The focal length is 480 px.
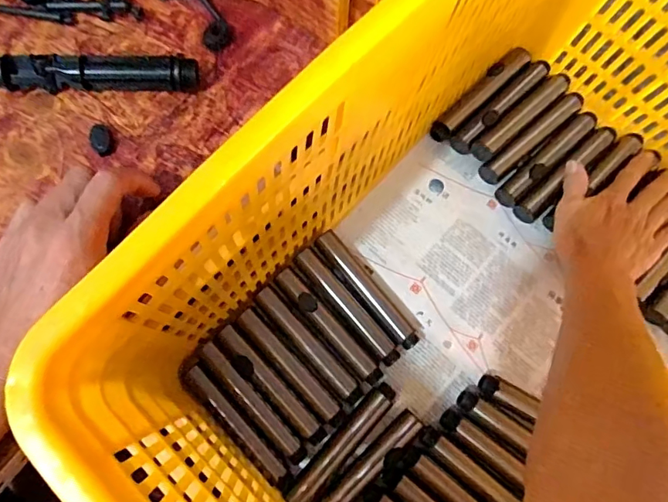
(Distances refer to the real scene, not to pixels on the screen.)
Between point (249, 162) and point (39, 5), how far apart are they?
0.232 m

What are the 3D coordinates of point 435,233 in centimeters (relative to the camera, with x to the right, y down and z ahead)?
(11.2, -1.9, 55.6)

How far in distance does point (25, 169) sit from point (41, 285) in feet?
0.373

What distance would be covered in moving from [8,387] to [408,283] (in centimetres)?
40.6

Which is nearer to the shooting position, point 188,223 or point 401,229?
point 188,223

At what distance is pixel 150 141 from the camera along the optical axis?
1.075ft

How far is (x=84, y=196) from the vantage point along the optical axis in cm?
26.7

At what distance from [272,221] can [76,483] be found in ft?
0.754

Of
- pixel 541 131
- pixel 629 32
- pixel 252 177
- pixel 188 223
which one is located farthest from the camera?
pixel 541 131

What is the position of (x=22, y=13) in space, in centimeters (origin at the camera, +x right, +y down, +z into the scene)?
(-23.5, -17.9, 33.3)

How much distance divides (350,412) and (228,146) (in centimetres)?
33.8

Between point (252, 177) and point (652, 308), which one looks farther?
point (652, 308)

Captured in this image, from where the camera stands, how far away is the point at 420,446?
1.591 feet

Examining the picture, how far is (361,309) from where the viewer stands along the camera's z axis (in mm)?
518

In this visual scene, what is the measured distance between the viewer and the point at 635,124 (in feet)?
1.919

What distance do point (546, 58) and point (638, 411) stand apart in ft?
1.413

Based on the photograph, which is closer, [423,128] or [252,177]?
[252,177]

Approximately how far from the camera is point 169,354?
42.6cm

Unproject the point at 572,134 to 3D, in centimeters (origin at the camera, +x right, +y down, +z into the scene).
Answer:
(26.9, -13.3, 58.4)

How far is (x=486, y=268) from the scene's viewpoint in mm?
552

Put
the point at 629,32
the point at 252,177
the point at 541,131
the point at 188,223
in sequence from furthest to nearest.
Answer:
the point at 541,131
the point at 629,32
the point at 252,177
the point at 188,223

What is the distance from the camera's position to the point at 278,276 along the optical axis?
0.510 m

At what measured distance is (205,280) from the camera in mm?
347
